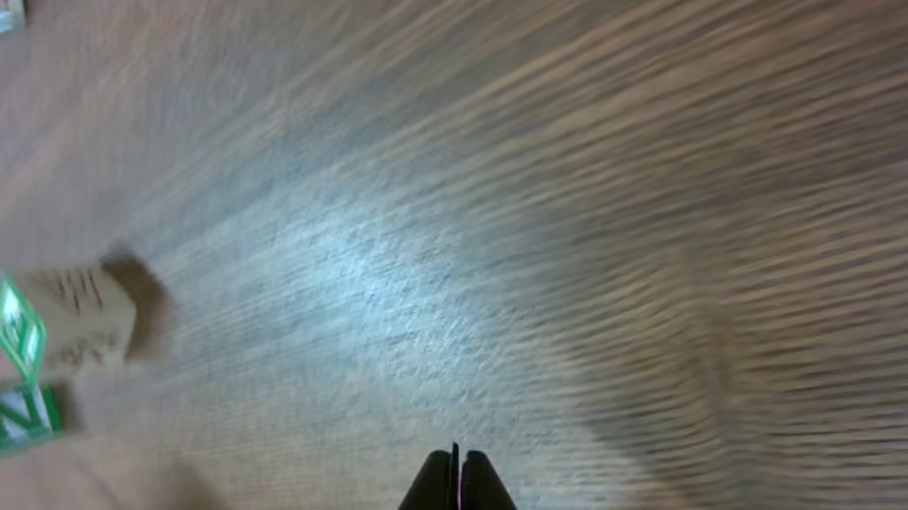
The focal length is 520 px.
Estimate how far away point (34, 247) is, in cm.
21.8
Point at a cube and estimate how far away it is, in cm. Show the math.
Location: (64, 309)
Edge pixels: (58, 270), (72, 374)
Size in the image = sqrt((72 - 58)^2 + (374 - 270)^2) = 105 px
Physical size: about 3.7 cm
Distance from the camera = focal length * physical size / size in the image = 520 * 3.7 / 105 = 18.3 cm
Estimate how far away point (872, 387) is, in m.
0.087
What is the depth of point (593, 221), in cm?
10.5
